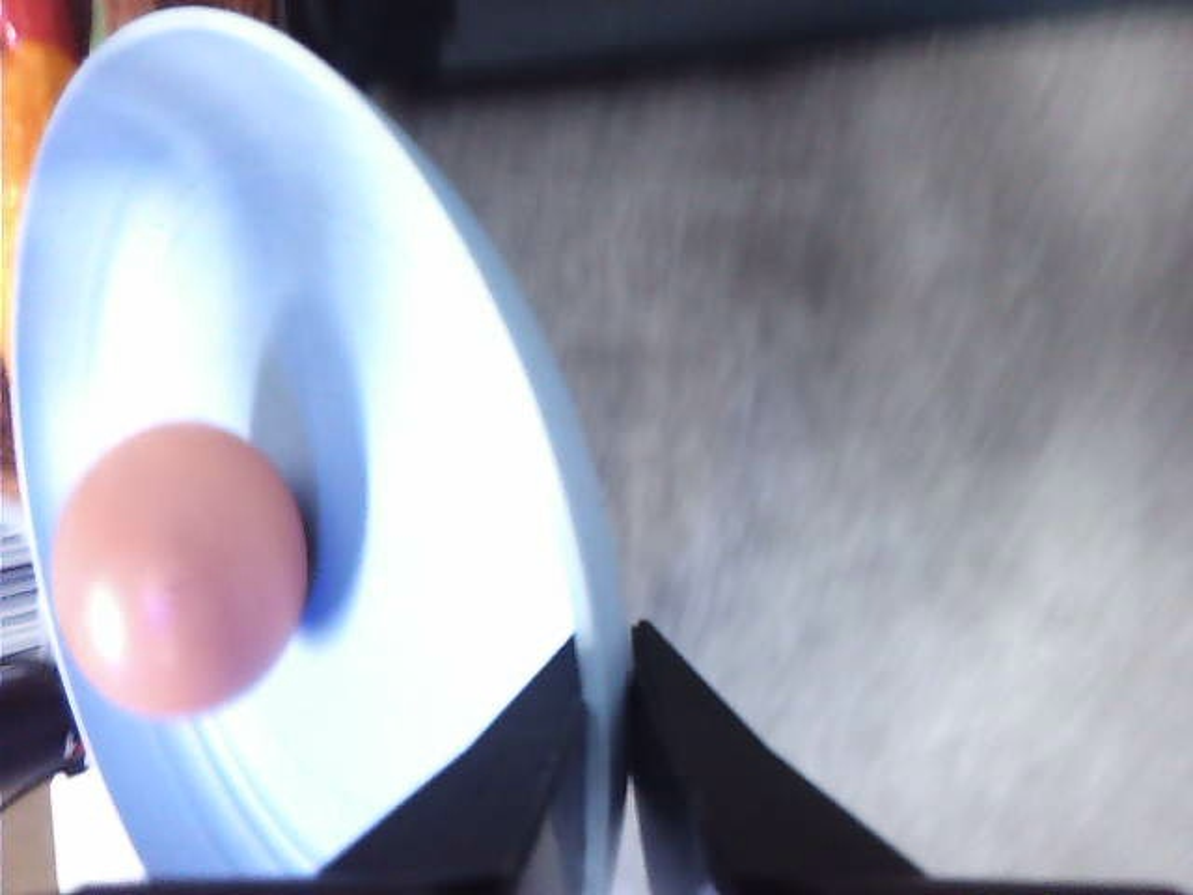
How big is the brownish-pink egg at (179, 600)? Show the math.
Real size ≈ 5.7 cm
Endpoints: (179, 424), (179, 713)
Apparent size = 713 - 424 = 289 px
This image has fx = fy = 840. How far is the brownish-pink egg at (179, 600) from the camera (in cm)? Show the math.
Depth = focal length * real size / apparent size = 840 * 5.7 / 289 = 16.6 cm
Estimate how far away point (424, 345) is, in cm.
14.0
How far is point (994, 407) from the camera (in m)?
0.156
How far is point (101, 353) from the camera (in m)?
0.197
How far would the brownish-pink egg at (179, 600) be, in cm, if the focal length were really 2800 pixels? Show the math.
Depth = focal length * real size / apparent size = 2800 * 5.7 / 289 = 55.2 cm
